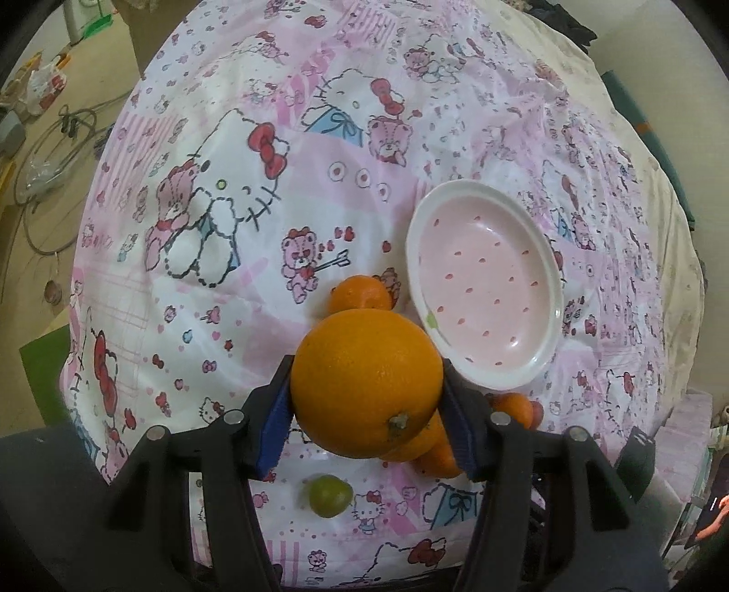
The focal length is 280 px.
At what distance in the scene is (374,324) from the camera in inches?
3.77

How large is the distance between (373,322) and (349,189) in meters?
0.15

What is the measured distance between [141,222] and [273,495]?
21.9 cm

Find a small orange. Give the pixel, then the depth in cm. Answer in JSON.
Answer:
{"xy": [359, 293], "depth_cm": 18.1}

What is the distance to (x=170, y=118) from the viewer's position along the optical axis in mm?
177

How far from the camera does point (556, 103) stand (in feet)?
1.22

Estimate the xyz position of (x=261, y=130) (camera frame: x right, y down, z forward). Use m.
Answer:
(-0.082, -0.126, 0.182)

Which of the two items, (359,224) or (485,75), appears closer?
(359,224)

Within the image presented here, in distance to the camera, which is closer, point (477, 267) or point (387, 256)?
point (387, 256)

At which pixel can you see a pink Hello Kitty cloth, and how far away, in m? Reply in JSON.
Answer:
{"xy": [227, 227], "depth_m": 0.166}

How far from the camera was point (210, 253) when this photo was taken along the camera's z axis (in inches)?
6.26

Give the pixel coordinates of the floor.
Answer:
[54, 136]

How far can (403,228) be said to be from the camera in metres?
0.23

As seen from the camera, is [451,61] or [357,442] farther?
[451,61]

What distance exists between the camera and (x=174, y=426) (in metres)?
0.13

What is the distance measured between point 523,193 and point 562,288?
128mm

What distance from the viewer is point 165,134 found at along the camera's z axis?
0.17 meters

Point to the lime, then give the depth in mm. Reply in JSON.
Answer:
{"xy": [330, 495], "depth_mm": 149}

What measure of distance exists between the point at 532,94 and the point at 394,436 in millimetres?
590

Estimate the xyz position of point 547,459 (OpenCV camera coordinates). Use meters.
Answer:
(0.052, 0.048, 0.058)

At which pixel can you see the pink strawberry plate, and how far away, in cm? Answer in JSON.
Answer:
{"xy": [485, 286], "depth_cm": 26.1}

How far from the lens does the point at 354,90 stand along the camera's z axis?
239 mm
